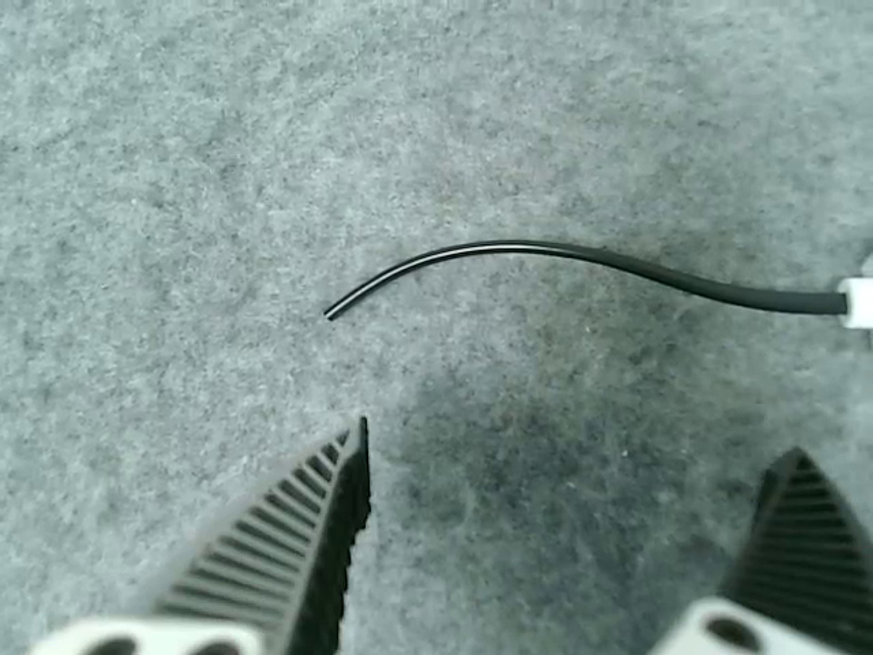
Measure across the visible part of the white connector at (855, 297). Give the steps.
True size ≈ 1.1 cm
Edge pixels: (855, 279), (855, 328)
Apparent size = 328 - 279 = 49 px
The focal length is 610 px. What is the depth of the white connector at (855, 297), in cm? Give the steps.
Depth = focal length × true size / apparent size = 610 × 1.1 / 49 = 13.7 cm
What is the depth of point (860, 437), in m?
0.138
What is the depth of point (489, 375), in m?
0.153
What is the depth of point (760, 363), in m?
0.145
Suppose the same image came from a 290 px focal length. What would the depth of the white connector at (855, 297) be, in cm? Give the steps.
Depth = focal length × true size / apparent size = 290 × 1.1 / 49 = 6.5 cm
